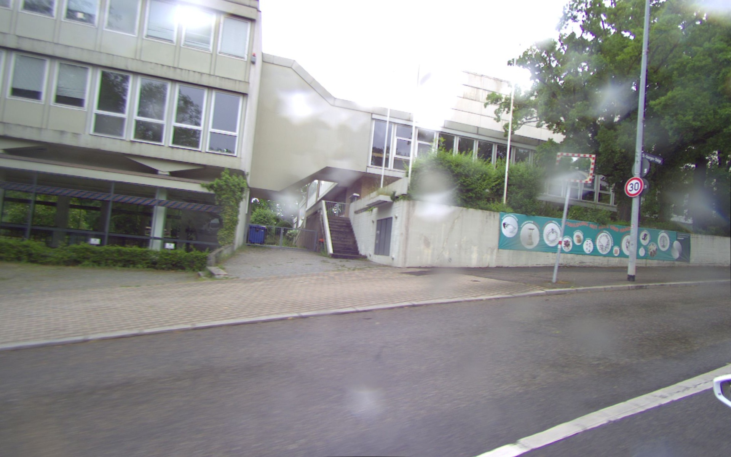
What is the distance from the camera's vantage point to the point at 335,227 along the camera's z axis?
21.3 meters

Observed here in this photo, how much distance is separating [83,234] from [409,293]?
15471mm

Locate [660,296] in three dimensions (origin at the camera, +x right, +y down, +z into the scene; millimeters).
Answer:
(7118, 1521, 9139)

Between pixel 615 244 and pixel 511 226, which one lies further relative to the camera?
pixel 615 244

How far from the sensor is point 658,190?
20753 millimetres

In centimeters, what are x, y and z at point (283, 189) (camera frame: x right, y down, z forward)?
(-578, -274, 2539)

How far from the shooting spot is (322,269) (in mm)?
11436

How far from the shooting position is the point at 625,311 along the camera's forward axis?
724cm

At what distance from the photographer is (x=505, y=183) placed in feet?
51.8

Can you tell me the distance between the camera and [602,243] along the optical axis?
1720 cm

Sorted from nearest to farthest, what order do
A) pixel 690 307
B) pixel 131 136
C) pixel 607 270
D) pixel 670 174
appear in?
pixel 690 307 → pixel 607 270 → pixel 131 136 → pixel 670 174

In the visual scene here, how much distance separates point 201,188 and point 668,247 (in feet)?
74.1

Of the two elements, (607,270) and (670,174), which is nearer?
(607,270)

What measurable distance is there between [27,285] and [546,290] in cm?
1165

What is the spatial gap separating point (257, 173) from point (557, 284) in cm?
1734

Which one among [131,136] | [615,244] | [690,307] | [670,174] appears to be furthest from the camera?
[670,174]

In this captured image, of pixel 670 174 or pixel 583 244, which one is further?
pixel 670 174

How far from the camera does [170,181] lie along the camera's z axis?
52.3 ft

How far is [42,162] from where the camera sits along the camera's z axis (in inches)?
579

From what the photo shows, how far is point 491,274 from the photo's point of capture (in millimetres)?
11338

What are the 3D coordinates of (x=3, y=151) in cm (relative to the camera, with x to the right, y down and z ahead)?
(-1400, -294, 1441)

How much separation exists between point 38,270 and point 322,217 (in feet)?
42.3

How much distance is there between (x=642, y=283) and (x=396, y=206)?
808 cm
